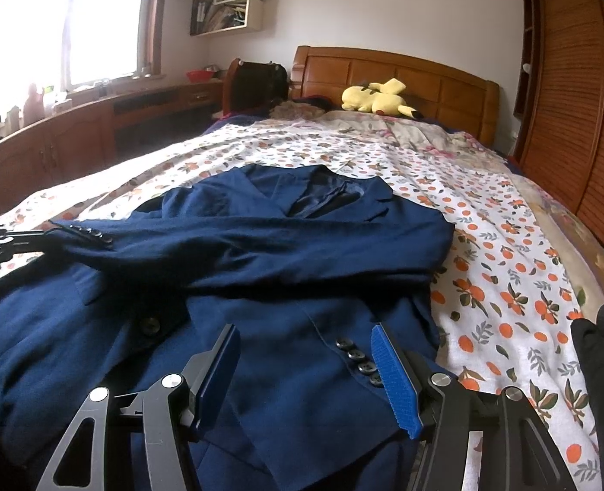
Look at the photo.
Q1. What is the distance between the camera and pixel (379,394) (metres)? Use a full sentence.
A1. The range from the camera to pixel (379,394) is 0.150 metres.

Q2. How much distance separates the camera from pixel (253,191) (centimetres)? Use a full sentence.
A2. Measured from the camera, pixel (253,191) is 44.9 centimetres away.

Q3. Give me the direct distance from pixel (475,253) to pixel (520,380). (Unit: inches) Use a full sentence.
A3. Taking depth into account, pixel (475,253) and pixel (520,380) are 9.2 inches apart.

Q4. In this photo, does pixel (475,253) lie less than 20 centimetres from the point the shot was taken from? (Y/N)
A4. N

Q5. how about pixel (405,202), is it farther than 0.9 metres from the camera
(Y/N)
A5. N

